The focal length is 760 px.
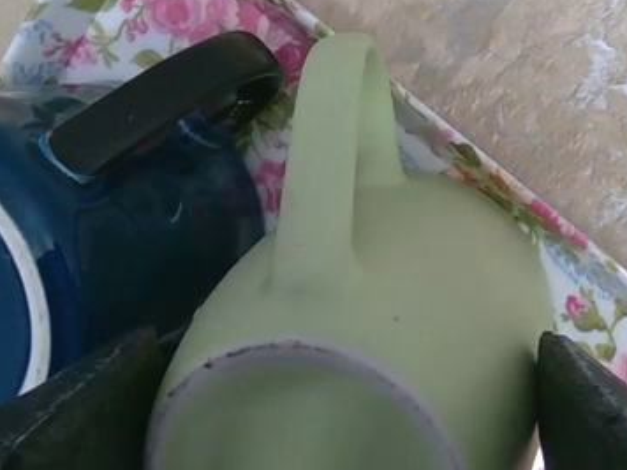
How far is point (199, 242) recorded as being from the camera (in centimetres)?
18.7

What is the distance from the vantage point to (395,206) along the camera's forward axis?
0.511 ft

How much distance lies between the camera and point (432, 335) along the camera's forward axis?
12.2 centimetres

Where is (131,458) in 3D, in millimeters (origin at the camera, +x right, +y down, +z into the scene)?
(-30, 37, 129)

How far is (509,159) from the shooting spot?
203 millimetres

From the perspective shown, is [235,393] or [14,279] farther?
[14,279]

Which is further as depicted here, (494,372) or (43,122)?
(43,122)

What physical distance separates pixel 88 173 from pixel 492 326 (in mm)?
85

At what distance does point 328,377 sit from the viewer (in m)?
0.115

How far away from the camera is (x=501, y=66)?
0.199m

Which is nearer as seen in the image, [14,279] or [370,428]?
[370,428]

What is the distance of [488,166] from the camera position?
190mm

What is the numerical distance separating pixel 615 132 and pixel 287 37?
0.093m

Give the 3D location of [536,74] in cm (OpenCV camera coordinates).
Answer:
(6.0, -4.3, 19.6)

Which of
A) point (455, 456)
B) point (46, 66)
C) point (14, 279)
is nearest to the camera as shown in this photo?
point (455, 456)

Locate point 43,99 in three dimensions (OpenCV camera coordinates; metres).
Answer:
(-0.062, -0.032, 0.182)

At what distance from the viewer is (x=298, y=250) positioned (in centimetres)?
12.5

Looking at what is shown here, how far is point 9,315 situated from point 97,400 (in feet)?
0.158

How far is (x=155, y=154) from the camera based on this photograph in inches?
7.21

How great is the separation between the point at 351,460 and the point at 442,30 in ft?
0.415

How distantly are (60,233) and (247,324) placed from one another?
0.051 m

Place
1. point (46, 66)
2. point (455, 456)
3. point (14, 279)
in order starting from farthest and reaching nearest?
point (46, 66), point (14, 279), point (455, 456)

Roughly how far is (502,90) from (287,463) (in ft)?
0.400
